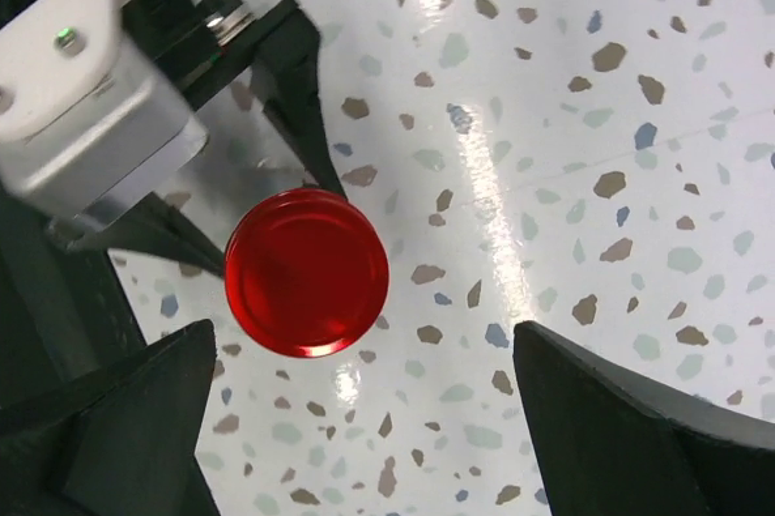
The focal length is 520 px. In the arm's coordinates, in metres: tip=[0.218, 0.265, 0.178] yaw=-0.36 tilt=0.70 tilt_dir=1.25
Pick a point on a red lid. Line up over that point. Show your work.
Red lid: pixel (306, 255)
Where the gripper would land: (368, 294)
Gap right in the image ≈ -0.022 m
Gap up in the image ≈ 0.016 m
Image right, in the arm's axes = (cos(yaw), sin(yaw)) = (cos(-0.36), sin(-0.36)) = (0.936, -0.352)
Image up, in the arm's axes = (-sin(yaw), cos(yaw)) = (0.352, 0.936)
Move = gap right · image right + gap up · image up = -0.022 · (0.936, -0.352) + 0.016 · (0.352, 0.936) = (-0.015, 0.023) m
New position = tip + move = (0.218, 0.265) + (-0.015, 0.023) = (0.203, 0.288) m
Distance to move = √((-0.015)² + 0.023²) = 0.027 m
Already lined up (within 0.02 m)? 0.027 ≥ 0.02, so no
